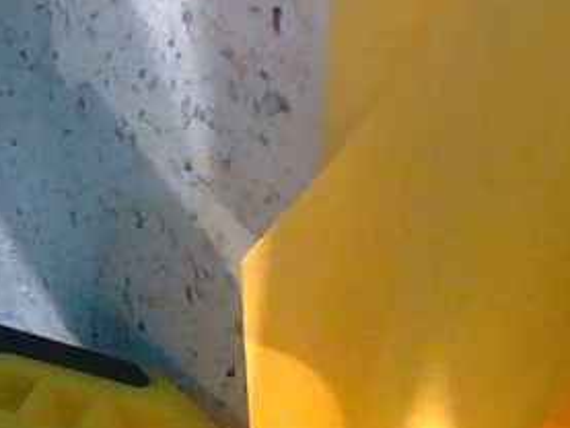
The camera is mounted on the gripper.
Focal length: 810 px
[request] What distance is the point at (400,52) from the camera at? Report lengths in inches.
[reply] 3.6 in
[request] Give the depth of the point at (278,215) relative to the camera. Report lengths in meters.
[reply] 0.120 m
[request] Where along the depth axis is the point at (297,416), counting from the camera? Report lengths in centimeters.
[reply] 11.1 cm
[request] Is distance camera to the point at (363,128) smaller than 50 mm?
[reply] No
